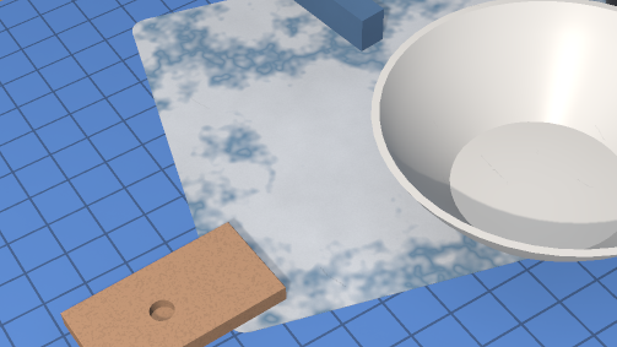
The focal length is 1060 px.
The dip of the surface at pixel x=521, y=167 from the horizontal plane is 0 deg.
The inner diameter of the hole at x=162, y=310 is 1 centimeter.
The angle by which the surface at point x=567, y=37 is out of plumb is 36 deg.
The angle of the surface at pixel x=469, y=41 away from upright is 34 deg.
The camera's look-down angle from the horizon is 47 deg.
